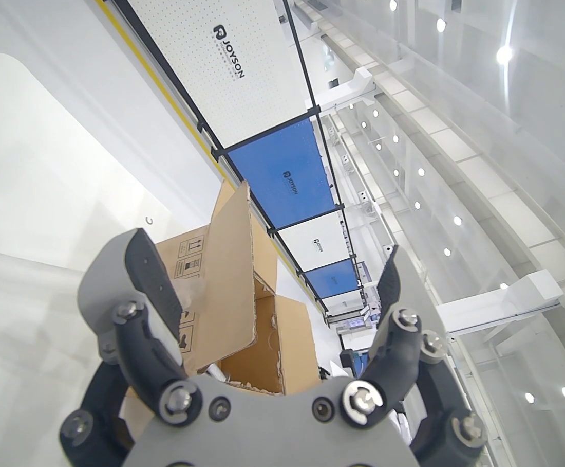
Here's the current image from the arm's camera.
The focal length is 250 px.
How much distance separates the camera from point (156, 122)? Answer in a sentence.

The distance from the camera to point (156, 122) is 180.5 cm.

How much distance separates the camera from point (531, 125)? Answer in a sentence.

The distance from the camera to point (531, 125) is 413.3 cm.

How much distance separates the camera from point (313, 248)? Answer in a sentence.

The distance from the camera to point (313, 248) is 425.4 cm.

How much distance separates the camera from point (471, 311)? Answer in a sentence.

The distance from the camera to point (471, 311) is 470.0 cm.

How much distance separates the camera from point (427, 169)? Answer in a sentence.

The distance from the camera to point (427, 169) is 638.6 cm.

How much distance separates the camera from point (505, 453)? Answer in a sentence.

The distance from the camera to point (505, 453) is 493.9 cm.

